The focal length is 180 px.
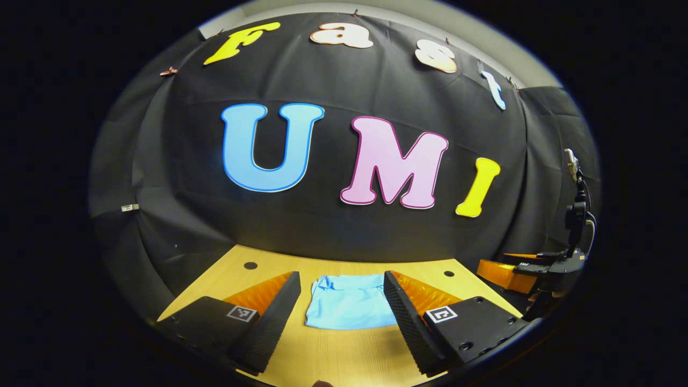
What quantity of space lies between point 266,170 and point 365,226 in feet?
1.29

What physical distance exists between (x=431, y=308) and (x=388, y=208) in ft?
1.67

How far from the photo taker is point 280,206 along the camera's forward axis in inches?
21.43

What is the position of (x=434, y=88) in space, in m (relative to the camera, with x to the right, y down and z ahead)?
(0.339, -0.463, 0.446)

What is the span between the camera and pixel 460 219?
607 millimetres

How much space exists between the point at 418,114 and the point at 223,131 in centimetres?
65.9

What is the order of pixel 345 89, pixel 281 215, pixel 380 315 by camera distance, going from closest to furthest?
pixel 380 315 < pixel 345 89 < pixel 281 215

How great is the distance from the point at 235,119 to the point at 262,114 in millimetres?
101

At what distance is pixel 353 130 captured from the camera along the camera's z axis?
0.48m

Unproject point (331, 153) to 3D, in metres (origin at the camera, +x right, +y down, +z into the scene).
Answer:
(-0.034, -0.151, 0.496)

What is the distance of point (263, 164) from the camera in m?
0.48

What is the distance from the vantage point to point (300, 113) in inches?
17.68

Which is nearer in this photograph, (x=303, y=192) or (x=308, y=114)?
(x=308, y=114)

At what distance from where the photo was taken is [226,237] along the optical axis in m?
0.59

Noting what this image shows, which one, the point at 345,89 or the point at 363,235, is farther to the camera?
the point at 363,235

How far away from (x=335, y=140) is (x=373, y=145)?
0.377ft

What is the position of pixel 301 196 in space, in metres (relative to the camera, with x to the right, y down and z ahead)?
(-0.132, -0.004, 0.536)

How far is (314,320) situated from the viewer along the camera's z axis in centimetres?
34.1

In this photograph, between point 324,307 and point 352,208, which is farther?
point 352,208

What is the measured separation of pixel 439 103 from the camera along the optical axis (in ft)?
1.53

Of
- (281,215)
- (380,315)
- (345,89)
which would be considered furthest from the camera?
(281,215)

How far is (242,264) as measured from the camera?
525 mm

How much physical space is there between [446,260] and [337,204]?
663 mm
